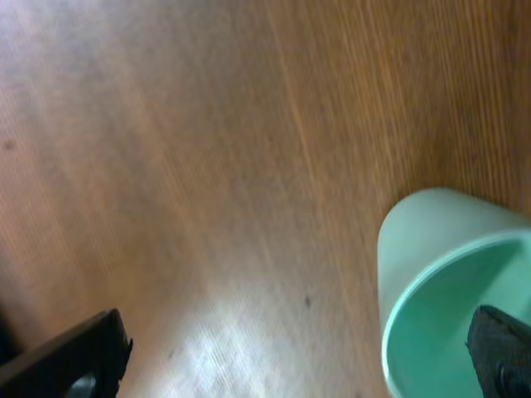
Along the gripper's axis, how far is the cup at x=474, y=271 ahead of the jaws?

~7.1 centimetres.

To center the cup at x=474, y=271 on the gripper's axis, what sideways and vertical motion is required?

Right: 8.4 centimetres, then down: 3.6 centimetres.

